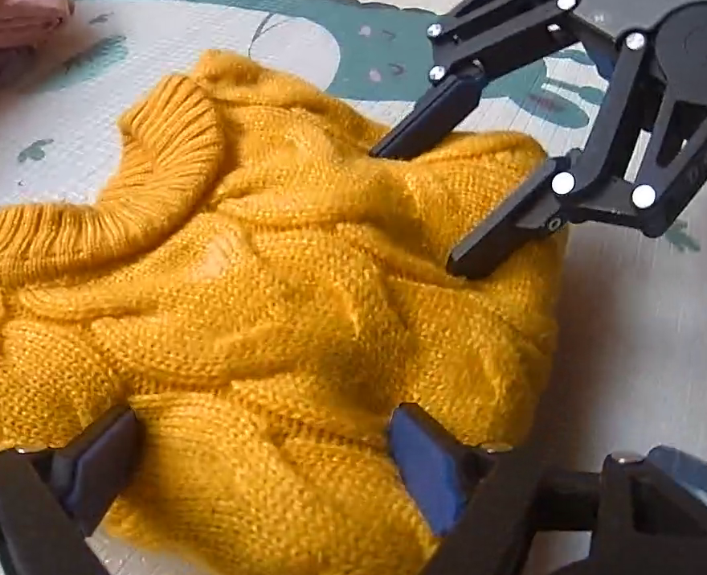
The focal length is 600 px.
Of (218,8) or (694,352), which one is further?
(218,8)

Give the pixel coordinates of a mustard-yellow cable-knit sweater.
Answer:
[264,281]

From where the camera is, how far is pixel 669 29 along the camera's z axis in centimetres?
15.6

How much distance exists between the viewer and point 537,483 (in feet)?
0.286

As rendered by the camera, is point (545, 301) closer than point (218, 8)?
Yes

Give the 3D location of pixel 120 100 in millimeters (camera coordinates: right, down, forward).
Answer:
(-156, -130, 371)

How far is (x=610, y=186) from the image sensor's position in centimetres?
15.6

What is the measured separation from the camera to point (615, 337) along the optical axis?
23.1 centimetres

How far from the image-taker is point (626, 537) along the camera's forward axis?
0.227 ft

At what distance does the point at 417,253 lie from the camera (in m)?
0.179

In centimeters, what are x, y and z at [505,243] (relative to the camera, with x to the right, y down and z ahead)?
(4.6, -1.3, 17.5)

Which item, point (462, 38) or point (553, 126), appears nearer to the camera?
point (462, 38)

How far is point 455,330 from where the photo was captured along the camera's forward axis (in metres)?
0.155

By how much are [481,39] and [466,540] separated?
186 millimetres

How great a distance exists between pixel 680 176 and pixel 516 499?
0.345 ft

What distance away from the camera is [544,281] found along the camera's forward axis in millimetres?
184

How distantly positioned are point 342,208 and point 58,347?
89mm

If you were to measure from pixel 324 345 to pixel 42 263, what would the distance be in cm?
8.7
